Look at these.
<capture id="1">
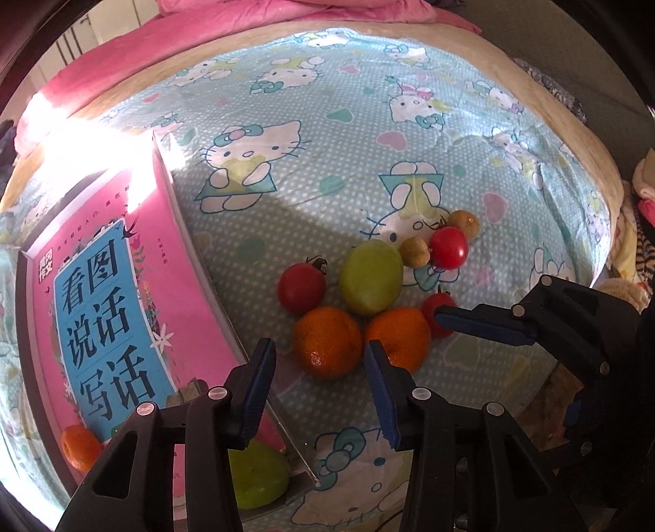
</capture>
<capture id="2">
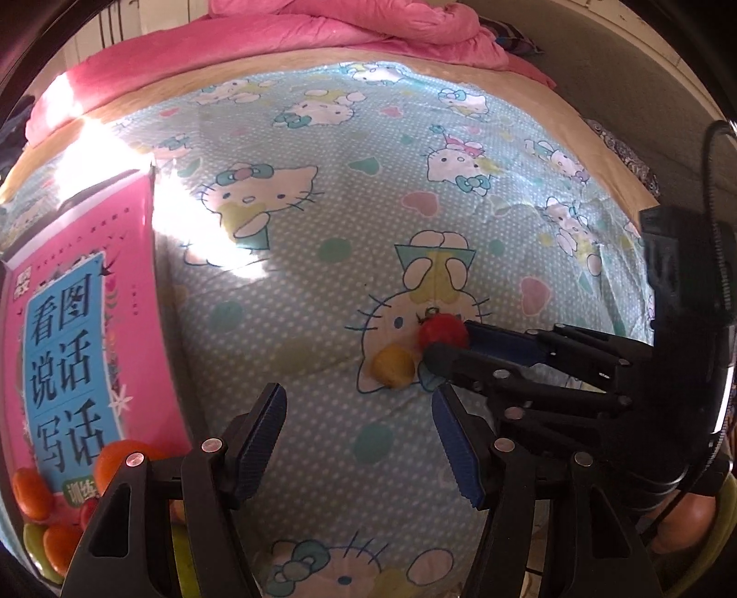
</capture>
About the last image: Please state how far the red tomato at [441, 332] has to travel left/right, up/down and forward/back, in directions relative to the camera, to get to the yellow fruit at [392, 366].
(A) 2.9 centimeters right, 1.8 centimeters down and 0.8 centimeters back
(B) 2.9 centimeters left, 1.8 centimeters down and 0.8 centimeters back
B
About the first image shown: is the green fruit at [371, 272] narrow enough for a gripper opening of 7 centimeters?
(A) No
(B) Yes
B
